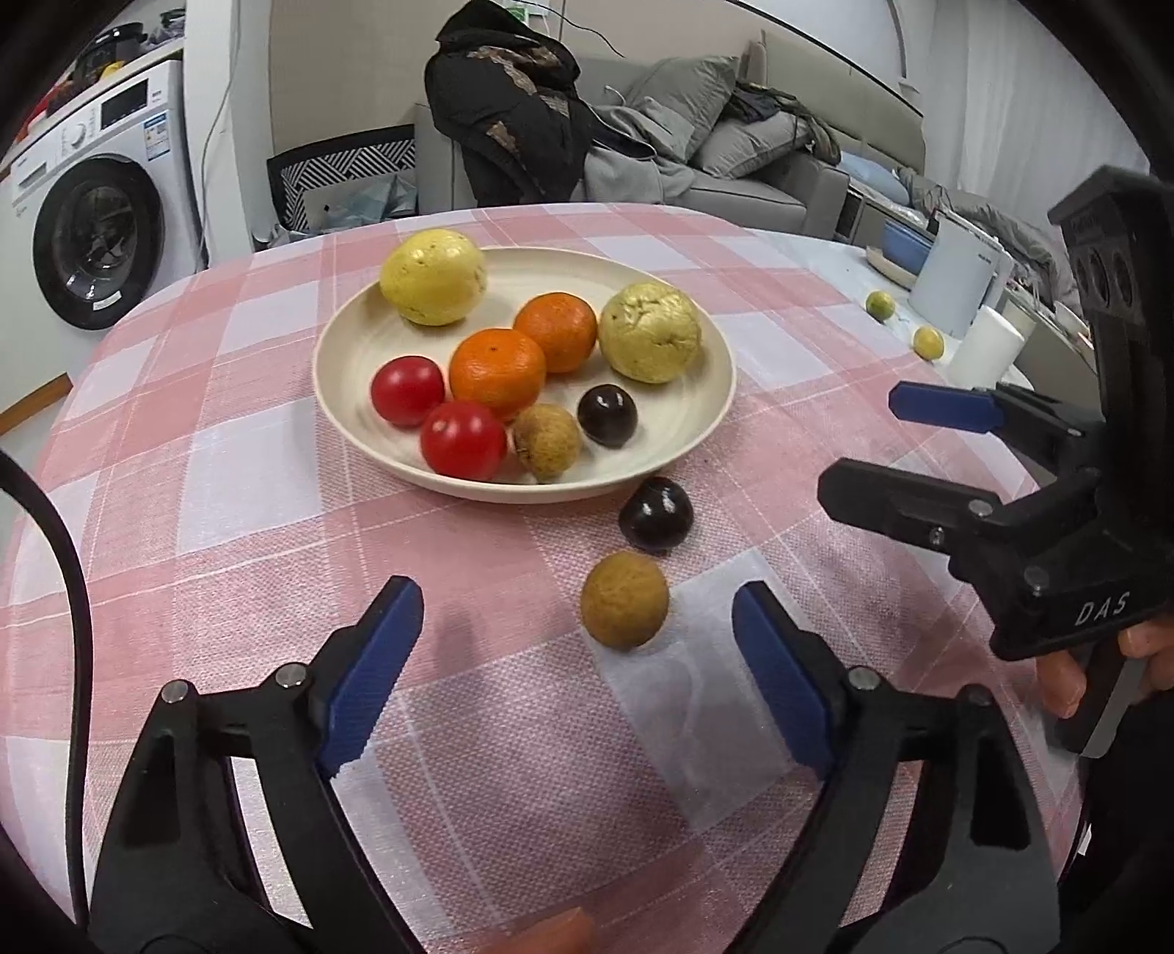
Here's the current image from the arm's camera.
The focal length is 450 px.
Going left to right through the image, is the large smooth yellow fruit located at <434, 276> the first of the small brown round fruit located at <625, 591> and the large smooth yellow fruit located at <434, 276> you would count?
1. yes
2. no
-> 1
Which one, the large smooth yellow fruit located at <434, 276> or the small brown round fruit located at <625, 591>, is not the rightmost of the two?
1. the small brown round fruit
2. the large smooth yellow fruit
-> 2
Suppose the picture is drawn on a screen starting at its bottom row. Which shows up first, the large smooth yellow fruit located at <434, 276> or the small brown round fruit located at <625, 591>?
1. the small brown round fruit
2. the large smooth yellow fruit
-> 1
Would the small brown round fruit located at <625, 591> lead if the large smooth yellow fruit located at <434, 276> and the small brown round fruit located at <625, 591> got reeled in toward the camera together?
1. yes
2. no
-> 1
